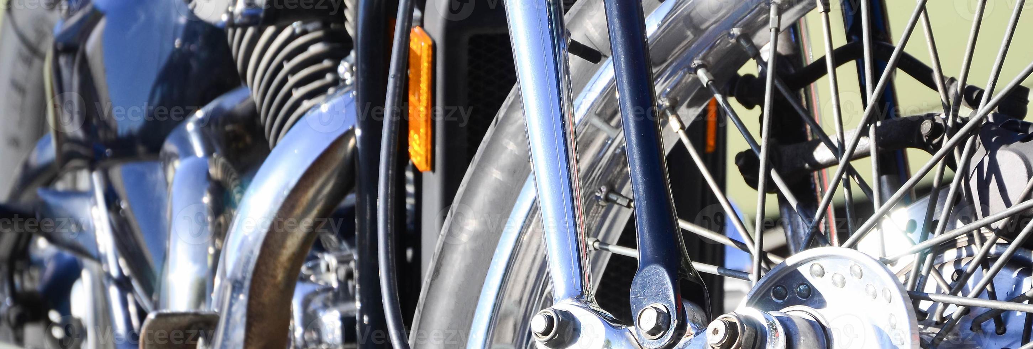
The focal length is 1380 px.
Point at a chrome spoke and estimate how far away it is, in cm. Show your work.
Pixel: (747, 137)
Opposite edges: (697, 65), (809, 224)
Size in the image = √((809 - 697)² + (224 - 65)²) = 194 px
Actual size ≈ 13.0 cm
Distance = focal length × actual size / size in the image = 1380 × 13.0 / 194 = 92.5 cm
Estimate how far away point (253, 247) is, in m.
1.170
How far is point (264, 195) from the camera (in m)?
1.169
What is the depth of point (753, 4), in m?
0.915
